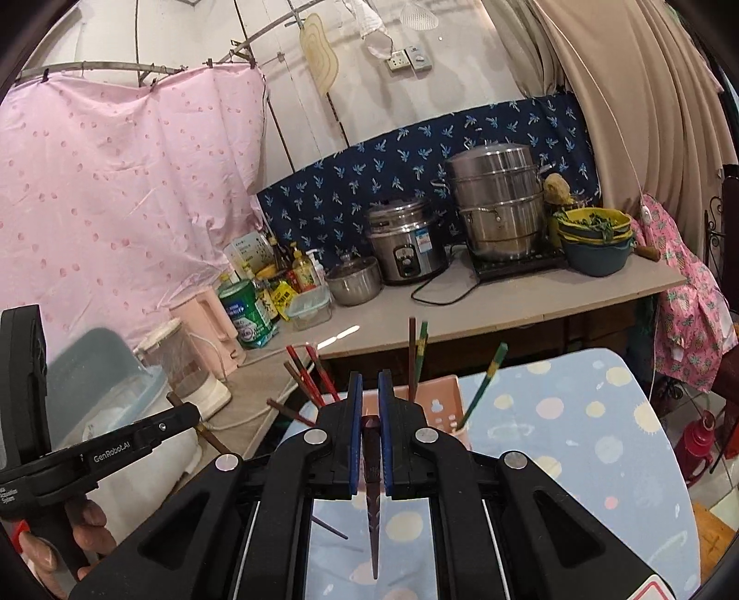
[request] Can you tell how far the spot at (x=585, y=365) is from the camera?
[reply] 407 millimetres
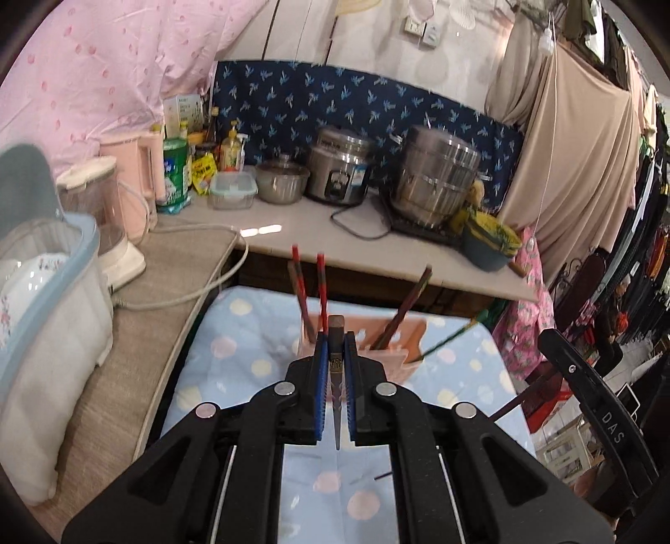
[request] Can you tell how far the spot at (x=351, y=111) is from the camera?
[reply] 912 millimetres
